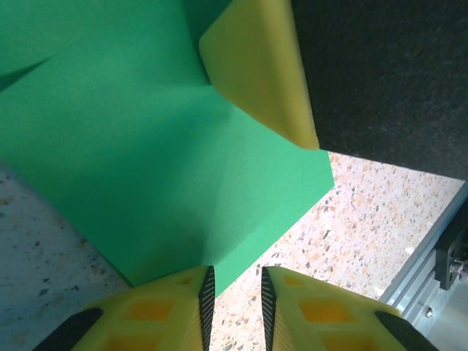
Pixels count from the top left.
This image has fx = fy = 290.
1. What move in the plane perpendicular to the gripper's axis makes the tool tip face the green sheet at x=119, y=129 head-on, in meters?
left 0.030m, then up 0.050m
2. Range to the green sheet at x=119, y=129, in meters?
approx. 0.071m
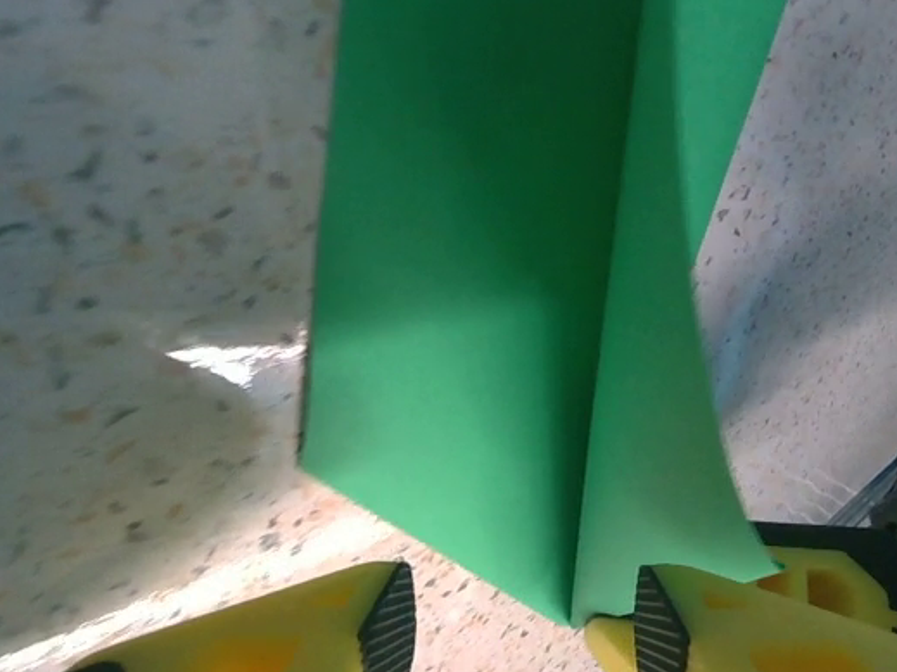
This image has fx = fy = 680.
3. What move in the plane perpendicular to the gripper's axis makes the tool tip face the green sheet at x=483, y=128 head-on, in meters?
left 0.006m, then up 0.057m
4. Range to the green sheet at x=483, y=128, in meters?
approx. 0.096m
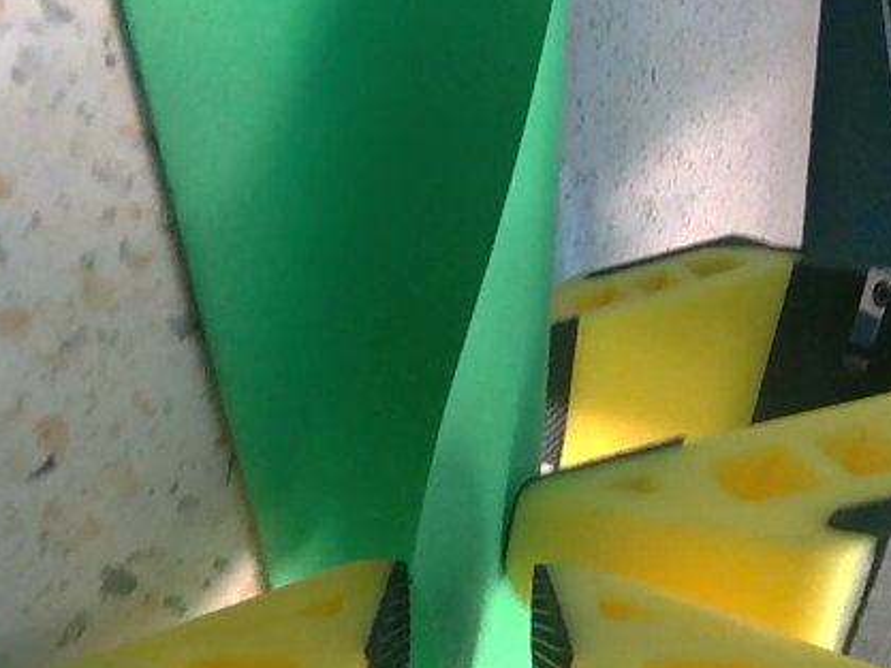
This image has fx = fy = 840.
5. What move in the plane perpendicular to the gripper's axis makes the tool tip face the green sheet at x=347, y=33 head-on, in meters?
left 0.015m, then up 0.056m
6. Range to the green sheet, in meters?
approx. 0.096m
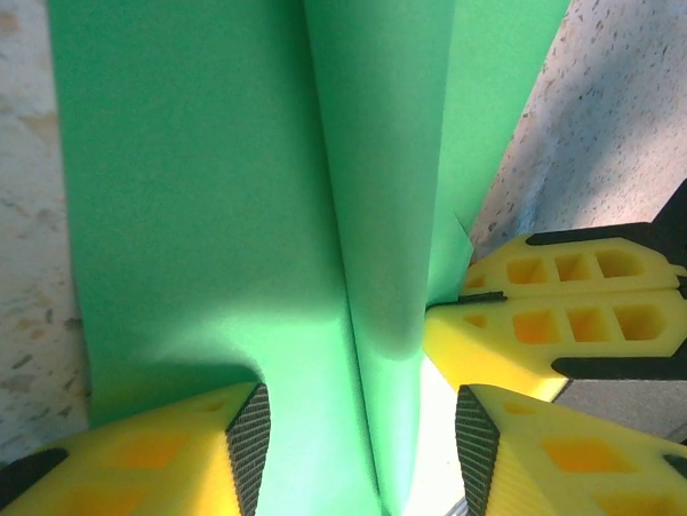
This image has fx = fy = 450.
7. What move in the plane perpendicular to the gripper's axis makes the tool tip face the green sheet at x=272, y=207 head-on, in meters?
left 0.015m, then up 0.044m
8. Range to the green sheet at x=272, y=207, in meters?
approx. 0.074m
